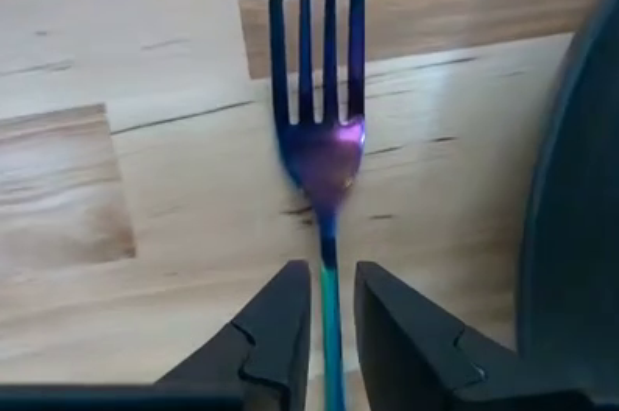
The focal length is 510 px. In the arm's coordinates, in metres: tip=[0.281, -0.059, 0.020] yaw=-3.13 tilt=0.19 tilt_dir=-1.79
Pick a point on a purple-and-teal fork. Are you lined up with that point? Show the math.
Purple-and-teal fork: at (321, 148)
Spot straight below the gripper: (325, 247)
Error right in the image ≈ -0.001 m
Error up in the image ≈ 0.027 m
Image right, in the arm's axes = (cos(yaw), sin(yaw)) = (cos(-3.13), sin(-3.13)) = (-1.000, -0.012)
Image up, in the arm's axes = (-sin(yaw), cos(yaw)) = (0.012, -1.000)
Move = error right × image right + error up × image up = -0.001 × (-1.000, -0.012) + 0.027 × (0.012, -1.000) = (0.001, -0.027) m
New position = tip + move = (0.281, -0.059) + (0.001, -0.027) = (0.282, -0.086) m
Length of the move = √(0.001² + (-0.027)²) = 0.027 m
Lined up (within 0.02 m)? 0.027 ≥ 0.02, so no
